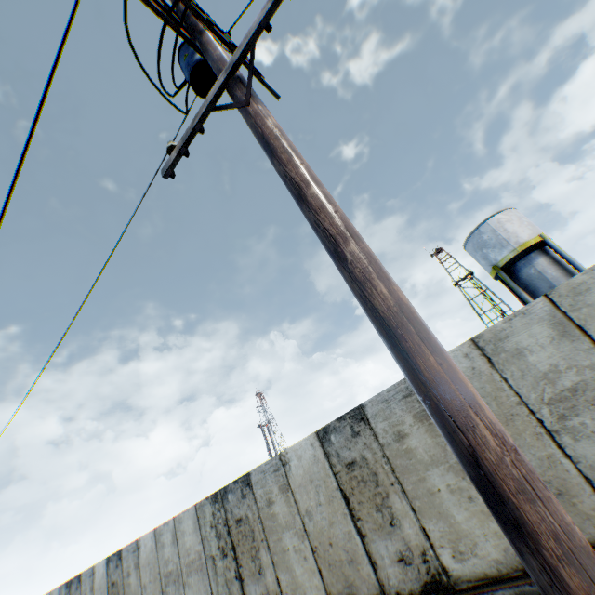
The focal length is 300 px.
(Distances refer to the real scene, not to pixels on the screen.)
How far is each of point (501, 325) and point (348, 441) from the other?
3539 mm

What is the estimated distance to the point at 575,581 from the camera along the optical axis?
2.87ft

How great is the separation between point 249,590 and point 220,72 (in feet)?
31.9

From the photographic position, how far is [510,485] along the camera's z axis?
1.00 metres

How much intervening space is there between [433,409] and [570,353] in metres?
4.46

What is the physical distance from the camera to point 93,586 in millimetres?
11219

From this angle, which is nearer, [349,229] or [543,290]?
[349,229]

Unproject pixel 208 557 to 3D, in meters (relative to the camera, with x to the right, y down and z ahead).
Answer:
(-2.33, 6.81, 7.80)

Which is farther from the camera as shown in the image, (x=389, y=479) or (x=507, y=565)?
(x=389, y=479)

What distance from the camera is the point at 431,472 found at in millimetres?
4977

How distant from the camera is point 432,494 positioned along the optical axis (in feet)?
16.1

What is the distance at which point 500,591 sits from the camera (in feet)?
13.6

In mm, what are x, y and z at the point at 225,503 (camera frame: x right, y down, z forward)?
(-1885, 5386, 7781)

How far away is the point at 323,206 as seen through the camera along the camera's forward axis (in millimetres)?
1753

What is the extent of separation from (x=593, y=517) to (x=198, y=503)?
8603 millimetres

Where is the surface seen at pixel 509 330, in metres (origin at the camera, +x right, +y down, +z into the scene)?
(3.33, 0.52, 4.68)

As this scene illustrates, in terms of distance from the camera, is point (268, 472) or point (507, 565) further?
point (268, 472)

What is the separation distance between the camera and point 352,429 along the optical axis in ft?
19.6

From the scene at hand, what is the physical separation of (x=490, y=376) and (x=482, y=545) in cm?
244

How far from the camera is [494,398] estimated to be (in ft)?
15.2

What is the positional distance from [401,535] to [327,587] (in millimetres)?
2011

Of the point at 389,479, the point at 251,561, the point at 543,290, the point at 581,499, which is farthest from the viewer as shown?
the point at 543,290

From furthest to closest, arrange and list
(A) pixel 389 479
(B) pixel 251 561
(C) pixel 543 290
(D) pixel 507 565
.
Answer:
1. (C) pixel 543 290
2. (B) pixel 251 561
3. (A) pixel 389 479
4. (D) pixel 507 565
